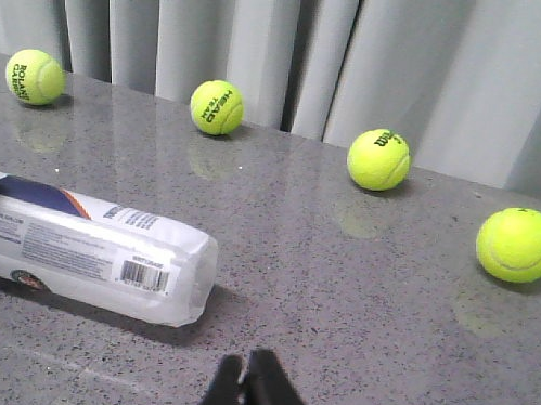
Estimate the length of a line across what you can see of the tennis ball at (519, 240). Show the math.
Physical size ≈ 6.3 cm
Opposite edges: (519, 208), (519, 282)
Size in the image = 282 - 208 = 74 px
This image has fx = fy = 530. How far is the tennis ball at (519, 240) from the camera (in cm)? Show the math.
Depth = focal length · physical size / size in the image = 530 · 6.3 / 74 = 45.1 cm
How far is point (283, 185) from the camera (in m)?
0.584
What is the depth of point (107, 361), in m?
0.351
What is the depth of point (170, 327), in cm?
38.3
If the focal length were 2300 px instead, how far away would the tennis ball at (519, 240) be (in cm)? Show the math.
Depth = focal length · physical size / size in the image = 2300 · 6.3 / 74 = 195.8 cm
